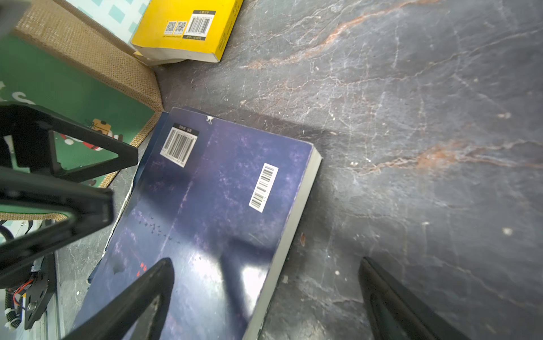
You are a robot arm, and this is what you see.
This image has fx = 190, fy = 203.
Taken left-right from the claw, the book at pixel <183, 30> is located 11 cm to the left.
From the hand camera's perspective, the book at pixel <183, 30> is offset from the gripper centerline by 12 cm up.
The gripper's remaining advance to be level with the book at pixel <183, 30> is 22 cm.
